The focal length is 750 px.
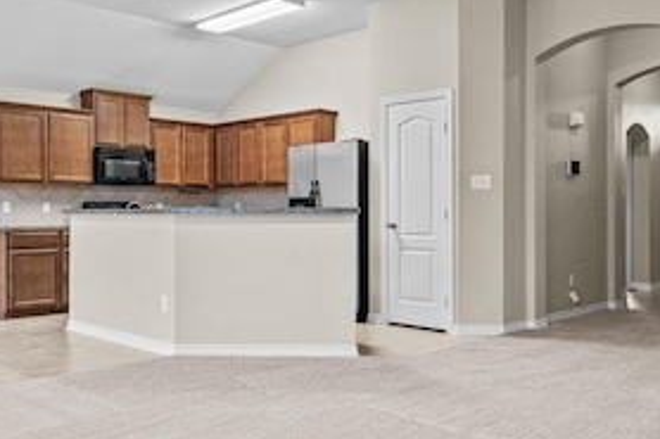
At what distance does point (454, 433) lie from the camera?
3.56 m

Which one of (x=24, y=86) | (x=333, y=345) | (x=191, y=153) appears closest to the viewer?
(x=333, y=345)

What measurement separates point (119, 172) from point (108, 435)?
5.62 meters

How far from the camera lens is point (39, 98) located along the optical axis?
27.2 feet

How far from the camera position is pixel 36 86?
323 inches

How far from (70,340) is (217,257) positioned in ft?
5.28

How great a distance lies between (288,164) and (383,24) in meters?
1.96

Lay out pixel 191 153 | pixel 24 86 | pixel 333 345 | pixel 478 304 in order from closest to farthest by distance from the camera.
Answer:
pixel 333 345 < pixel 478 304 < pixel 24 86 < pixel 191 153

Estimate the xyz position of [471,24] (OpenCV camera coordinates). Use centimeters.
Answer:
(118, -165, 673)

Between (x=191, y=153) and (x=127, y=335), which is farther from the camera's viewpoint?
(x=191, y=153)

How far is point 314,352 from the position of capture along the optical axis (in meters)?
5.44

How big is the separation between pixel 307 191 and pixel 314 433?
15.3 feet

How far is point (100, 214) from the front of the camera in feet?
20.6

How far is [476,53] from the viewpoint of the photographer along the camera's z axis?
671 centimetres

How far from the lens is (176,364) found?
5.02 metres

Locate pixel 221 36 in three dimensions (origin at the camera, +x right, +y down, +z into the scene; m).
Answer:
(-1.26, -2.08, 8.63)

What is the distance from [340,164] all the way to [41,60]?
3.37 metres

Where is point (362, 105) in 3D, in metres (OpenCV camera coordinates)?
(0.32, -1.23, 8.36)

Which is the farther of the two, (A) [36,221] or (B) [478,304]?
(A) [36,221]

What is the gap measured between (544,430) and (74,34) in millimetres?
6133

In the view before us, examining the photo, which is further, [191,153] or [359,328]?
[191,153]

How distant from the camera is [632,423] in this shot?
3809mm

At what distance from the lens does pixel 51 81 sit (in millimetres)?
8218
